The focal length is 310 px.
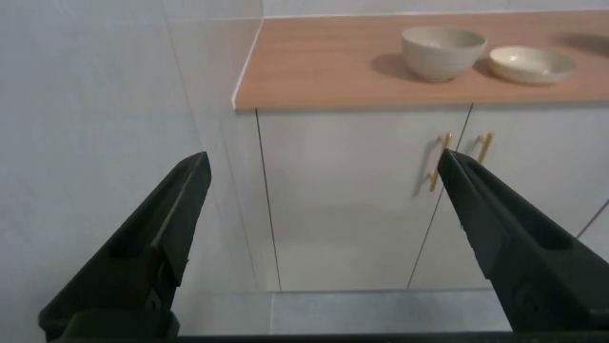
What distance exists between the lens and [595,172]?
0.644m

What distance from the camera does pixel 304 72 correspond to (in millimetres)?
578

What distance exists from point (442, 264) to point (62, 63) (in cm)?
91.6

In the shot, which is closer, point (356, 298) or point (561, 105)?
point (561, 105)

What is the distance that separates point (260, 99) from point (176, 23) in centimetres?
24.7

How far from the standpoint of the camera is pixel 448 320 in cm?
96.8

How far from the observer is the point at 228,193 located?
18.98 inches

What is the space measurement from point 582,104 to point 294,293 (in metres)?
0.871

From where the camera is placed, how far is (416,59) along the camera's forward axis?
543 millimetres

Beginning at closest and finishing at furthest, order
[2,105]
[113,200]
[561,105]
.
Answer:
1. [2,105]
2. [113,200]
3. [561,105]

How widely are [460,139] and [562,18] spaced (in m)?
0.720

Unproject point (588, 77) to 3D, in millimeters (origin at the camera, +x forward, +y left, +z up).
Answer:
(574, -531, 183)

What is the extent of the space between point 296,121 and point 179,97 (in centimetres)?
27.3

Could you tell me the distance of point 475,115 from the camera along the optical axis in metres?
0.547

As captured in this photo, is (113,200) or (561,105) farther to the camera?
(561,105)

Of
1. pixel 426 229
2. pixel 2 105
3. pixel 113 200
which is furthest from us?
pixel 426 229

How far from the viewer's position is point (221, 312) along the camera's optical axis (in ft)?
1.458

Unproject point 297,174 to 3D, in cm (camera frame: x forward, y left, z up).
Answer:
(63.2, 1.4, 0.2)

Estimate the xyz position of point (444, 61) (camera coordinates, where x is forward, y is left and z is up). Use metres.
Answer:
(0.509, -0.232, 0.189)

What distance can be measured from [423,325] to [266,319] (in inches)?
19.22

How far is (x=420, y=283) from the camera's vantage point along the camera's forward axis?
929mm

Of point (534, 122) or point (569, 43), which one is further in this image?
point (569, 43)

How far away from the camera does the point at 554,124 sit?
56.4 centimetres
